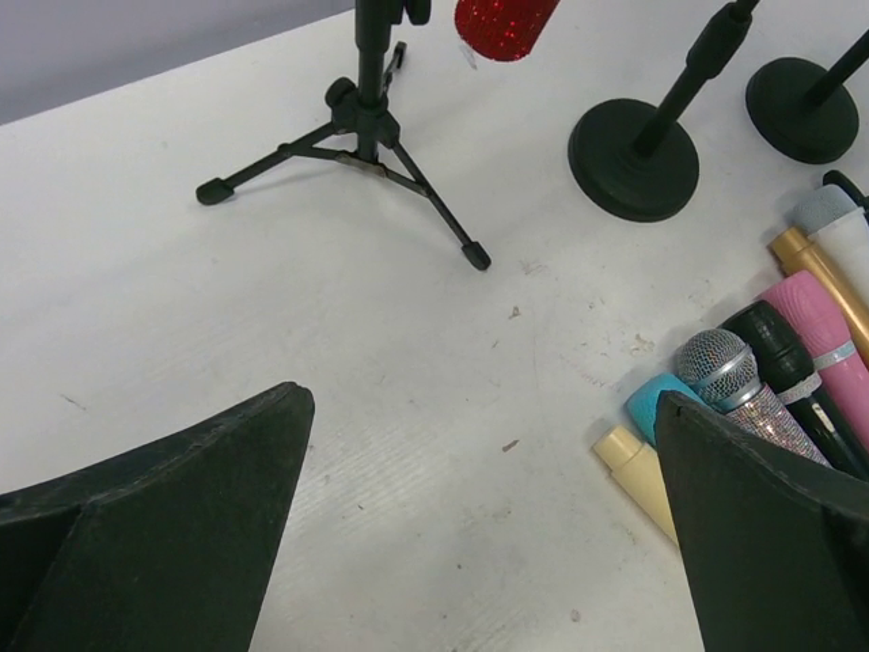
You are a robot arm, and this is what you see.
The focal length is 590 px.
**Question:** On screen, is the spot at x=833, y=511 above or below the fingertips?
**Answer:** The spot at x=833, y=511 appears below the fingertips in the frame.

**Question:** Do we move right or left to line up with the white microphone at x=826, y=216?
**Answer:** The side of the gripper that the white microphone at x=826, y=216 is on is the right.

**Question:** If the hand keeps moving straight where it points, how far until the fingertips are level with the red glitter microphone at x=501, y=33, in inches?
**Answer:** The fingertips would draw even with the red glitter microphone at x=501, y=33 after a forward move of 6.8 inches.

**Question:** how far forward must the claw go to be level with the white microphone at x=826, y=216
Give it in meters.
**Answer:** Only counting the approach direction, the white microphone at x=826, y=216 is forward of the fingertip plane by 0.284 meters.

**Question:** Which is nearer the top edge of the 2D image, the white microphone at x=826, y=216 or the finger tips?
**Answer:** The white microphone at x=826, y=216 is nearer the top of the 2D image than the finger tips.

